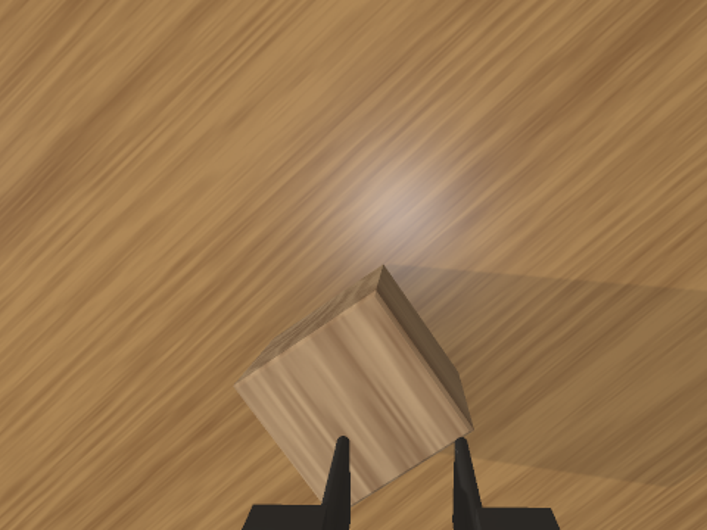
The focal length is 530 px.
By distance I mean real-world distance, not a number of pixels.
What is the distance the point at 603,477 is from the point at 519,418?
3.9cm

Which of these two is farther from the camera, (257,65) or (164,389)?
(164,389)

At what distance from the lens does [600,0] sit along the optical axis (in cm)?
16.4

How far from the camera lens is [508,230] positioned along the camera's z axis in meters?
0.18

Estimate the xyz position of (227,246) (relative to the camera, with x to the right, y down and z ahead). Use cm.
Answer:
(-4.3, -0.6, 18.9)

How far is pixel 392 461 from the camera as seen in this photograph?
14.5cm

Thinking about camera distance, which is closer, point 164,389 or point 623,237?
point 623,237

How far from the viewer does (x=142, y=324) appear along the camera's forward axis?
19.6cm

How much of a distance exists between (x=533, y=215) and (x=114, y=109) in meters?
0.15

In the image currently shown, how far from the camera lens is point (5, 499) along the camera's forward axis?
21.2 cm

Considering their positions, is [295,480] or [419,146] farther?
[295,480]

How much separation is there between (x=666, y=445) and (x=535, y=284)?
0.08 meters

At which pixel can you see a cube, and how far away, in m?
[358, 387], 0.142 m

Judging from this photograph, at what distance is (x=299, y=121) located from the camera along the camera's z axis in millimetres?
180

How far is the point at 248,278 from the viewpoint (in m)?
0.19

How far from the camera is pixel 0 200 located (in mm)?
194

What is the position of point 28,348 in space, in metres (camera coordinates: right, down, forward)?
(-0.116, 0.030, 0.202)

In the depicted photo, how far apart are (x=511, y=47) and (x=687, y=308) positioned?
10.8 cm
